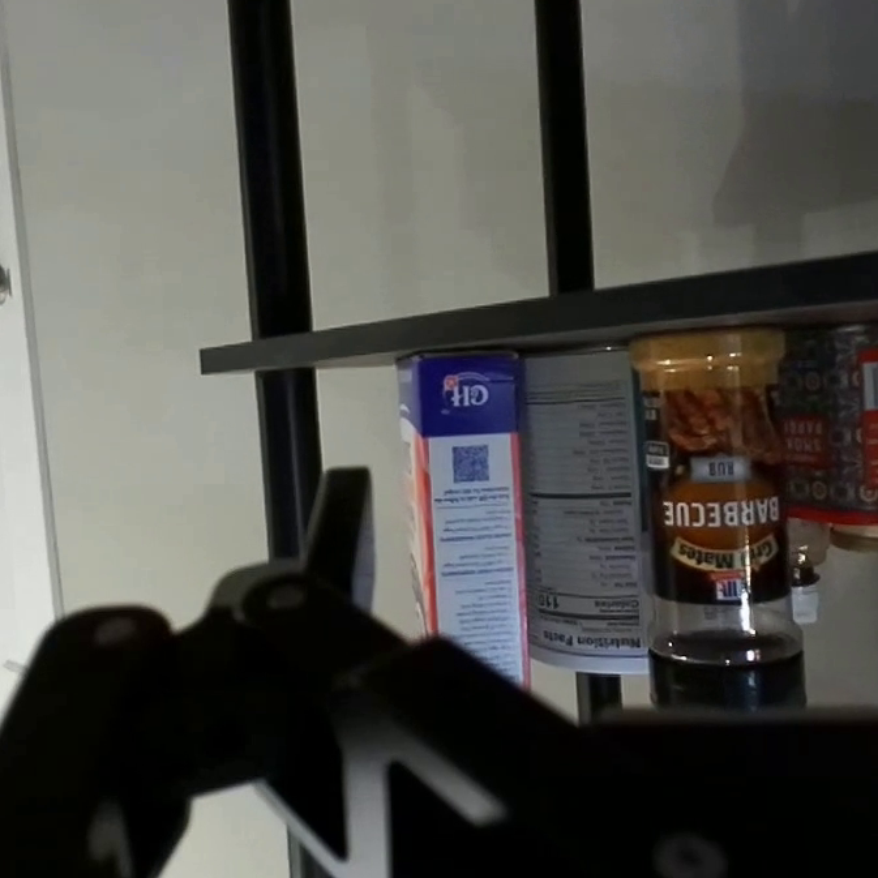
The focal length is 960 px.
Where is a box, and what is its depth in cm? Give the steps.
Location: (462, 395)
Edges: (410, 520), (521, 518)
Apparent size = sqrt((521 - 410)^2 + (520 - 518)^2) = 111 px
Physical size: about 4.3 cm
Depth = focal length * physical size / apparent size = 960 * 4.3 / 111 = 37.2 cm
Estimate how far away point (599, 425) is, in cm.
39.5
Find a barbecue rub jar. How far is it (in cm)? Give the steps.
Location: (723, 634)
Edges: (651, 524), (784, 516)
Apparent size = sqrt((784 - 651)^2 + (524 - 516)^2) = 133 px
Physical size: about 4.6 cm
Depth = focal length * physical size / apparent size = 960 * 4.6 / 133 = 33.2 cm
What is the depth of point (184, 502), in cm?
132.8
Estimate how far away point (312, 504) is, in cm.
46.1
